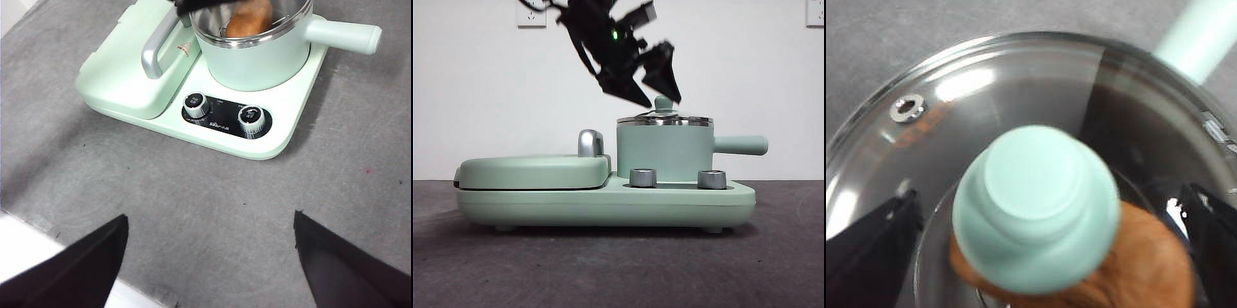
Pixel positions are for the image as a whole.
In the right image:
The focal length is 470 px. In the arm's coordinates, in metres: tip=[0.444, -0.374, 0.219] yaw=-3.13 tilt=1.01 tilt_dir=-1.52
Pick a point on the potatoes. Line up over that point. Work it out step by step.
Potatoes: pixel (1127, 284)
Where the gripper would land: (1055, 201)
Offset right in the image ≈ 0.020 m
Offset up in the image ≈ -0.011 m
Image right, in the arm's axes = (cos(yaw), sin(yaw)) = (cos(-3.13), sin(-3.13)) = (-1.000, -0.012)
Image up, in the arm's axes = (-sin(yaw), cos(yaw)) = (0.012, -1.000)
Move = offset right * image right + offset up * image up = 0.020 * (-1.000, -0.012) + (-0.011) * (0.012, -1.000) = (-0.020, 0.011) m
New position = tip + move = (0.444, -0.374) + (-0.020, 0.011) = (0.424, -0.363) m
Distance to move = sqrt((-0.020)^2 + 0.011^2) = 0.023 m
Lined up already (within 0.02 m)? 0.023 >= 0.02, so no
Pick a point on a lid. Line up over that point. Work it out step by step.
Lid: pixel (973, 110)
Where the gripper would land: (1055, 201)
Offset right in the image ≈ -0.034 m
Offset up in the image ≈ 0.055 m
Image right, in the arm's axes = (cos(yaw), sin(yaw)) = (cos(-3.13), sin(-3.13)) = (-1.000, -0.012)
Image up, in the arm's axes = (-sin(yaw), cos(yaw)) = (0.012, -1.000)
Move = offset right * image right + offset up * image up = -0.034 * (-1.000, -0.012) + 0.055 * (0.012, -1.000) = (0.035, -0.055) m
New position = tip + move = (0.444, -0.374) + (0.035, -0.055) = (0.479, -0.429) m
Distance to move = sqrt(0.035^2 + (-0.055)^2) = 0.065 m
Lined up already (within 0.02 m)? 0.065 >= 0.02, so no
